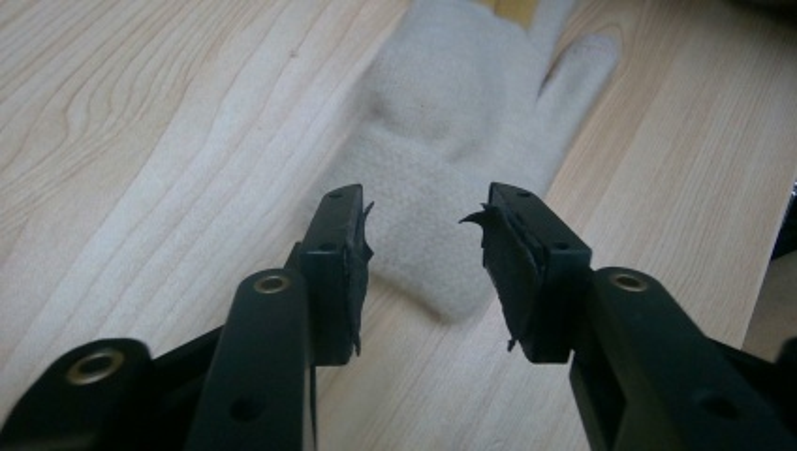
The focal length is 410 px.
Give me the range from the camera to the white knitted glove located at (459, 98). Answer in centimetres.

16.9

